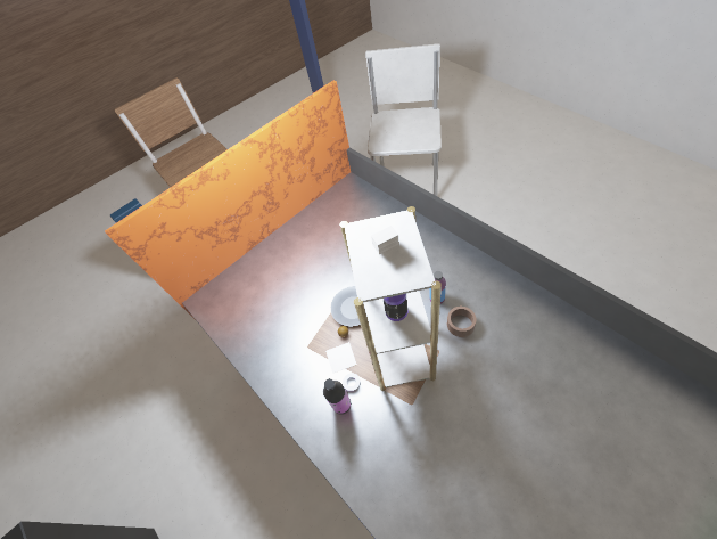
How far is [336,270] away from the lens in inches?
62.77

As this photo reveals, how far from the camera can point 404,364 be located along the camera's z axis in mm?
1323

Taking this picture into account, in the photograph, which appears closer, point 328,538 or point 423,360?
point 423,360

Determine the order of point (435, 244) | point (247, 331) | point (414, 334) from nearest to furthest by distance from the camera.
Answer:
point (414, 334)
point (247, 331)
point (435, 244)

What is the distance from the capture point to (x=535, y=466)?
111.0cm

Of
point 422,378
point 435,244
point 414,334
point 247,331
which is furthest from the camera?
point 435,244

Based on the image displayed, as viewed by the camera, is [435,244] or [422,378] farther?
[435,244]

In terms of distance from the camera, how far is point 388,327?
1.097 metres

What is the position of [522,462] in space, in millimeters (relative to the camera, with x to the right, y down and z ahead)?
(468, 548, 1121)

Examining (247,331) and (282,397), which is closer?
(282,397)

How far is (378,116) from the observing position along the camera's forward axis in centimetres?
254.1

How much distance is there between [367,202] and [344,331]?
661 mm

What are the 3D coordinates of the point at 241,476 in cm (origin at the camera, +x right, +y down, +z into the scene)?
(-55.2, 98.0, 185.9)

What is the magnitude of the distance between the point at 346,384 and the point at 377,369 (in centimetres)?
21.6

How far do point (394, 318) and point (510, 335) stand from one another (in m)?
0.492

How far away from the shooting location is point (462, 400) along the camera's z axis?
1.239m

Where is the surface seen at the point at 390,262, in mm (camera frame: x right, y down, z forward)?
(72, -15, 875)

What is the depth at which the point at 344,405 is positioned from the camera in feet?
3.970

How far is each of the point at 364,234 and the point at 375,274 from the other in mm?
118

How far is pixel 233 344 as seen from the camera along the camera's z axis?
1468 millimetres

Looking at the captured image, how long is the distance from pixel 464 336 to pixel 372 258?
2.061 ft

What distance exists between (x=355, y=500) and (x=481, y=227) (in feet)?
3.260

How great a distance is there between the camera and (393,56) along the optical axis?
226.0cm
